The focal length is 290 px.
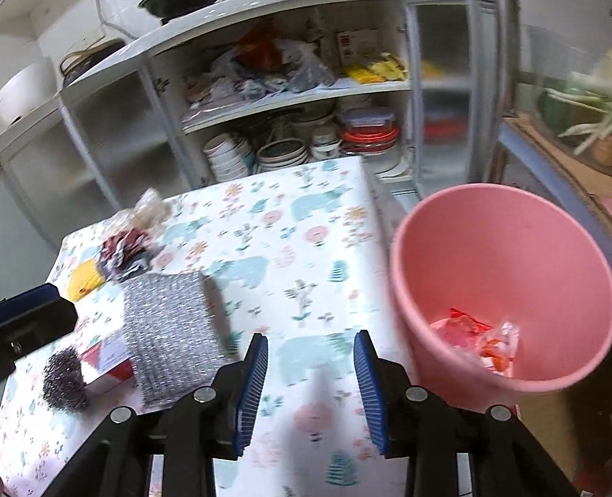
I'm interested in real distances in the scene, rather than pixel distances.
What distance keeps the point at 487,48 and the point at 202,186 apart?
96.3 centimetres

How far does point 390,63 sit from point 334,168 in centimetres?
69.6

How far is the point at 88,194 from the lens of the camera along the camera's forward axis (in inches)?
33.28

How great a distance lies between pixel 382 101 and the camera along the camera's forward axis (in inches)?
41.71

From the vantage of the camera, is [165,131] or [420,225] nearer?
[420,225]

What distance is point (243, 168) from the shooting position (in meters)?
1.072

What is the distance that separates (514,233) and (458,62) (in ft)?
1.291

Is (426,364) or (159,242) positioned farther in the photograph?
(159,242)

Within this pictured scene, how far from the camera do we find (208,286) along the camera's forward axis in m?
0.238

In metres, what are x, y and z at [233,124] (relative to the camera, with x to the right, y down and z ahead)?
(-0.317, -0.548, 1.170)

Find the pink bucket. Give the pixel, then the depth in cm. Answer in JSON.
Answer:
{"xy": [503, 284], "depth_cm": 31.3}

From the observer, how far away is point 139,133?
660 mm

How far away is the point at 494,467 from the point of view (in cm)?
4.3

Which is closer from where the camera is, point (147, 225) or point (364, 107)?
point (147, 225)

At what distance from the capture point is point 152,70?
0.671 metres

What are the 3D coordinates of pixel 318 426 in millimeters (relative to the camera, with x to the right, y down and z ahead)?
(7, 111, 157)

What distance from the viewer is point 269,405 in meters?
0.174

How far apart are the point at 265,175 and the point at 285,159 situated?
31.61 inches
